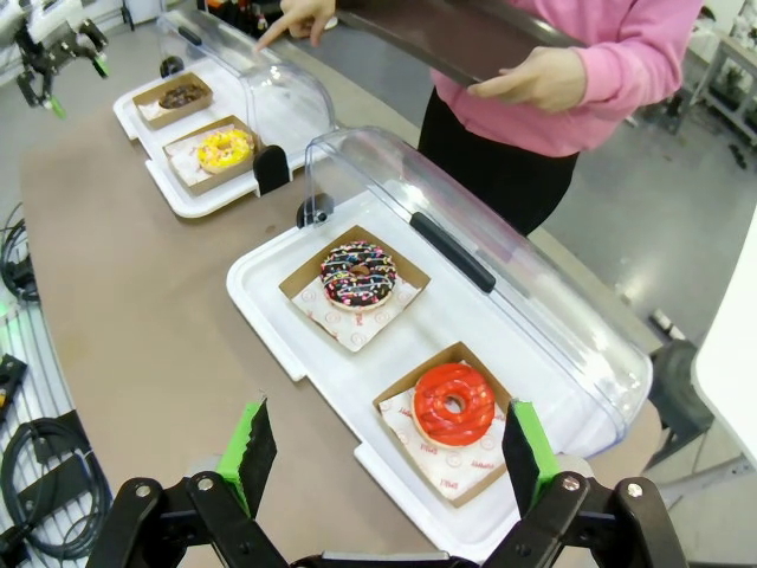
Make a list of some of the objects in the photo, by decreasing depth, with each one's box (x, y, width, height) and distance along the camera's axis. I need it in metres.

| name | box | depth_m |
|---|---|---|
| brown chocolate donut | [158, 84, 47, 25] | 0.725 |
| cardboard food tray | [132, 72, 81, 57] | 0.695 |
| yellow frosted donut | [198, 129, 56, 45] | 0.641 |
| cardboard food tray | [163, 115, 101, 80] | 0.616 |
| white tray with clear lid | [114, 1, 222, 217] | 0.555 |
| cardboard food tray | [279, 226, 152, 85] | 0.539 |
| chocolate sprinkle donut | [321, 241, 76, 68] | 0.517 |
| red frosted donut | [413, 363, 83, 83] | 0.451 |
| white tray with clear lid | [227, 128, 424, 432] | 0.305 |

